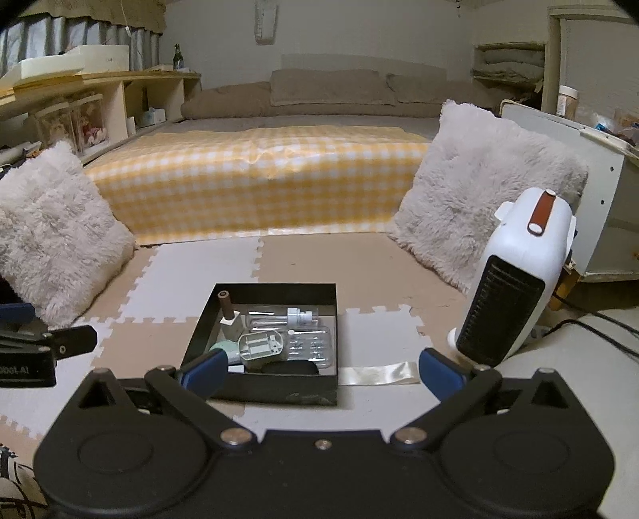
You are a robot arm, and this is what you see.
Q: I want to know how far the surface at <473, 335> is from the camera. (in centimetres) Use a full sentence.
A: The range from the camera to the surface at <473, 335> is 35.0 cm.
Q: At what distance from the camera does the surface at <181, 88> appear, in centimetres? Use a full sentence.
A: The surface at <181, 88> has a depth from the camera of 130.0 cm.
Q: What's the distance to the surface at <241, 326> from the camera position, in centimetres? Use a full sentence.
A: Measured from the camera, the surface at <241, 326> is 45.8 cm away.
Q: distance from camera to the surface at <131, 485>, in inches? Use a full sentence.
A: The range from the camera to the surface at <131, 485> is 1.3 in.
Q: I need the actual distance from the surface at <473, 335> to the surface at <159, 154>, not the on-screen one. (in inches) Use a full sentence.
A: The real-world distance between the surface at <473, 335> and the surface at <159, 154> is approximately 28.8 in.
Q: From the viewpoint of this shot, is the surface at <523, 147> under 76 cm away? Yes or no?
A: Yes.
